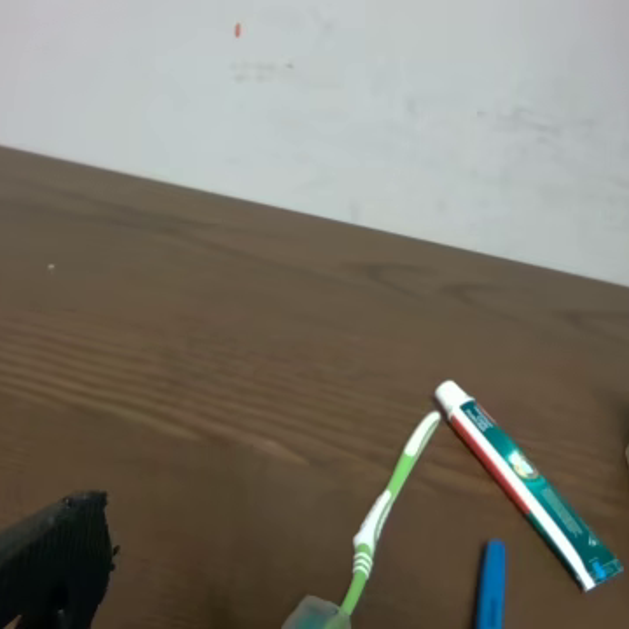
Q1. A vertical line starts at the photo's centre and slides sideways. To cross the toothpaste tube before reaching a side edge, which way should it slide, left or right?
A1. right

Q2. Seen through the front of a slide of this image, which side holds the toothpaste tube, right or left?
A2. right

